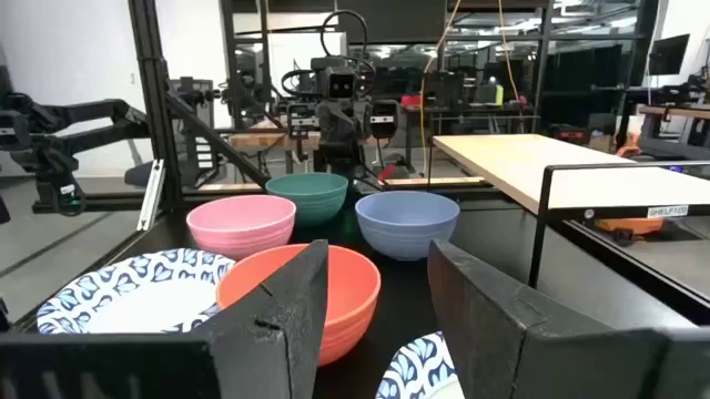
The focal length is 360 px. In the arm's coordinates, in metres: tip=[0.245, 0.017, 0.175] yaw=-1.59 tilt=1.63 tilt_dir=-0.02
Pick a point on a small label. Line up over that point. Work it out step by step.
Small label: at (673, 211)
Going straight down, the gripper lands: below the picture
Offset right in the picture ≈ 0.244 m
Offset up in the picture ≈ 0.173 m
Picture right, in the arm's axes = (cos(yaw), sin(yaw)) = (cos(-1.59), sin(-1.59)) = (-0.019, -1.000)
Picture up, in the arm's axes = (-sin(yaw), cos(yaw)) = (1.000, -0.019)
Move = offset right × picture right + offset up × picture up = 0.244 × (-0.019, -1.000) + 0.173 × (1.000, -0.019) = (0.168, -0.247) m
New position = tip + move = (0.245, 0.017) + (0.168, -0.247) = (0.413, -0.230) m
Length of the move = √(0.168² + (-0.247)²) = 0.299 m
Lined up already (within 0.02 m)? 0.299 ≥ 0.02, so no
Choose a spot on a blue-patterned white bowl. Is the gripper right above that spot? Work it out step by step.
Blue-patterned white bowl: at (149, 294)
Going straight down, the gripper lands: below the picture
Offset right in the picture ≈ -0.253 m
Offset up in the picture ≈ 0.272 m
Picture right, in the arm's axes = (cos(yaw), sin(yaw)) = (cos(-1.59), sin(-1.59)) = (-0.019, -1.000)
Picture up, in the arm's axes = (-sin(yaw), cos(yaw)) = (1.000, -0.019)
Move = offset right × picture right + offset up × picture up = -0.253 × (-0.019, -1.000) + 0.272 × (1.000, -0.019) = (0.277, 0.248) m
New position = tip + move = (0.245, 0.017) + (0.277, 0.248) = (0.522, 0.265) m
Length of the move = √(0.277² + 0.248²) = 0.372 m
Lined up (within 0.02 m)? 0.372 ≥ 0.02, so no
